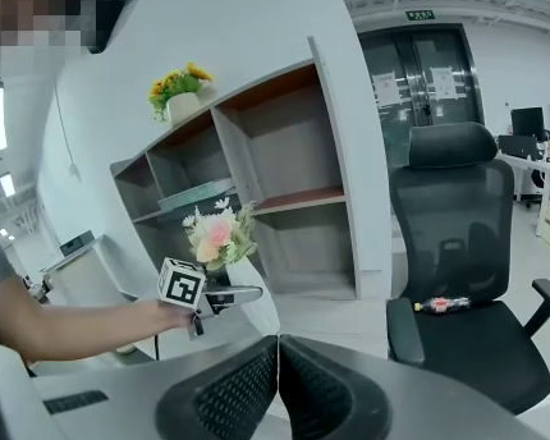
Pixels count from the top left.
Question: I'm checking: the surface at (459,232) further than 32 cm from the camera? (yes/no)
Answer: yes

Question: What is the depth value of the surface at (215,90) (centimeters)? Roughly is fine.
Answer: 51 cm

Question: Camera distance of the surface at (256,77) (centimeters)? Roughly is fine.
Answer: 45 cm

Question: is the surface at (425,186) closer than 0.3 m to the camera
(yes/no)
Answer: no

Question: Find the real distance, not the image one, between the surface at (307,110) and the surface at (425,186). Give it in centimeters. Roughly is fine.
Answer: 47 cm

